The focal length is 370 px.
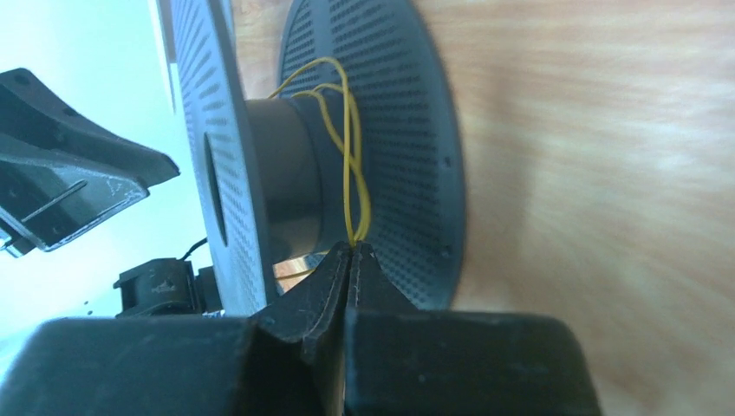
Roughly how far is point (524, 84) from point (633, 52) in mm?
25

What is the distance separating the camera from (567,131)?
0.085m

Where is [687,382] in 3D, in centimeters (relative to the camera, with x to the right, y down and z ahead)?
(6.4, 3.5, 7.3)

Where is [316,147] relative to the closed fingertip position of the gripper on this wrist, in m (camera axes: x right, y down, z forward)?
(-0.014, -0.043, 0.010)

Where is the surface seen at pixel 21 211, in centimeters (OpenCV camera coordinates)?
(-20.2, 0.3, 21.7)

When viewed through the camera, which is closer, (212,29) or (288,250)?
(212,29)

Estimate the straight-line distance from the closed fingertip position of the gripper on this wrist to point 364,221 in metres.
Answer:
0.017

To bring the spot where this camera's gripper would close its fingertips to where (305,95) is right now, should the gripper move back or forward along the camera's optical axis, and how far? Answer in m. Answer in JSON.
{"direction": "forward", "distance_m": 0.028}

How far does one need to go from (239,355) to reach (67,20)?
74.2 centimetres

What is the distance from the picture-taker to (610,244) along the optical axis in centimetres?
8.1

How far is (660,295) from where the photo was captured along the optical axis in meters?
0.074

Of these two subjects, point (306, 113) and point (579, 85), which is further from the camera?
point (306, 113)

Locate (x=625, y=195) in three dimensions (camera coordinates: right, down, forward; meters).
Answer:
(0.055, -0.002, 0.077)

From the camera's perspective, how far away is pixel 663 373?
0.076 metres

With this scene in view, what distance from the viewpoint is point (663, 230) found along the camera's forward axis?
0.072 metres

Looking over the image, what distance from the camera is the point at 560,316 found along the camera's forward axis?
0.315 feet

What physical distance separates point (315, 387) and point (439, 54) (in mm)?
102

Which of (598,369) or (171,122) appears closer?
(598,369)

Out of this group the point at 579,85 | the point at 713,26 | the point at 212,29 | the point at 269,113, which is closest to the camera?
the point at 713,26

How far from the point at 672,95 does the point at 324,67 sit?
0.489 feet

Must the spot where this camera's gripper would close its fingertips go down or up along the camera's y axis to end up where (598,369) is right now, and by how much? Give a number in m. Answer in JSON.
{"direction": "down", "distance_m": 0.022}

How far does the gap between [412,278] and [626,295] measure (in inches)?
3.09

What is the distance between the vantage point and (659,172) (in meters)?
0.071

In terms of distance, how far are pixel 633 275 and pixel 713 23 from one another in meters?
0.048

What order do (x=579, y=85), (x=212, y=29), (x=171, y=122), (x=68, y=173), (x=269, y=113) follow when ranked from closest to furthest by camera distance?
(x=579, y=85) → (x=212, y=29) → (x=269, y=113) → (x=68, y=173) → (x=171, y=122)

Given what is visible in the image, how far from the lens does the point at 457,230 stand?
0.122 meters

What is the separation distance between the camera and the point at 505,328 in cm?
3.3
